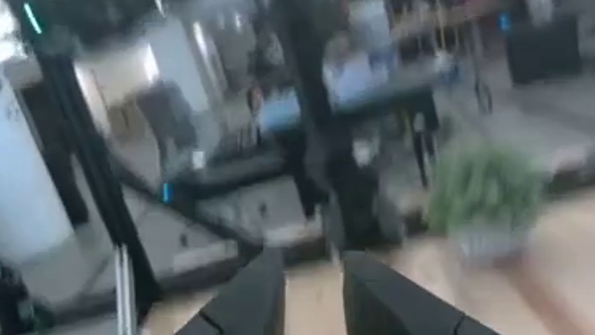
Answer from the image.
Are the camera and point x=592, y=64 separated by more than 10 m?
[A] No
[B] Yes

[A]

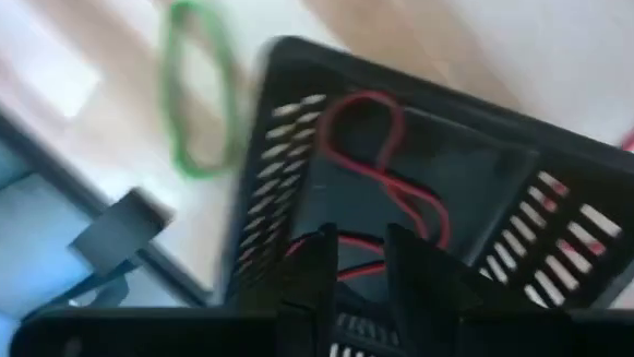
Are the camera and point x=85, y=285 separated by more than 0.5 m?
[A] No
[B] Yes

[A]

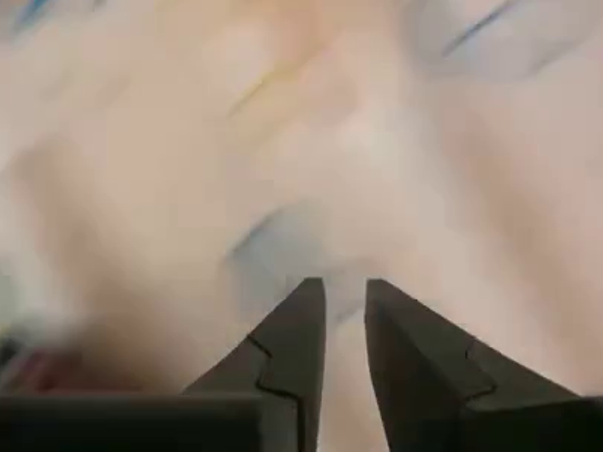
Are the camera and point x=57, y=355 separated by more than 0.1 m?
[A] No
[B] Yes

[B]

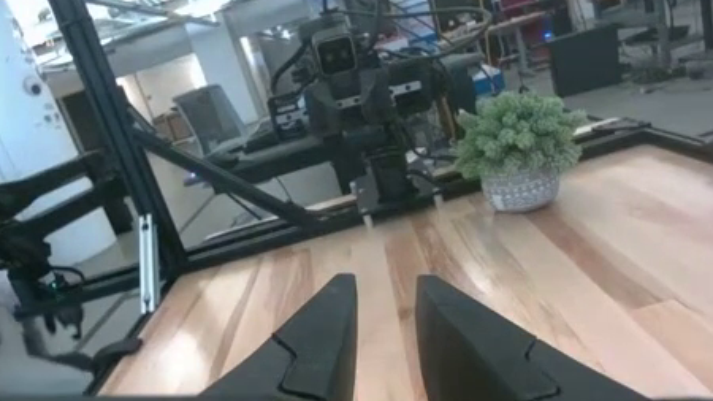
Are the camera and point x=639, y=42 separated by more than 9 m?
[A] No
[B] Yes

[A]

